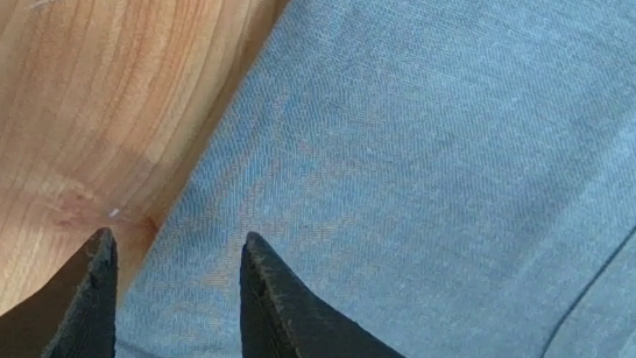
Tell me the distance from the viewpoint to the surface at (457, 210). 19.1 cm
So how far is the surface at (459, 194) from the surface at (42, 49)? 10.2 cm
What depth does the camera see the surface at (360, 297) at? 19.6 cm
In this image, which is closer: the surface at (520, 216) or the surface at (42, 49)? the surface at (42, 49)
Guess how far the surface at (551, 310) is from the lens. 21.4 cm
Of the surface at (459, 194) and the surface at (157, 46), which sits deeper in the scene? the surface at (459, 194)
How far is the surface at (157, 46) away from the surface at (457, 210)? 8.3 cm
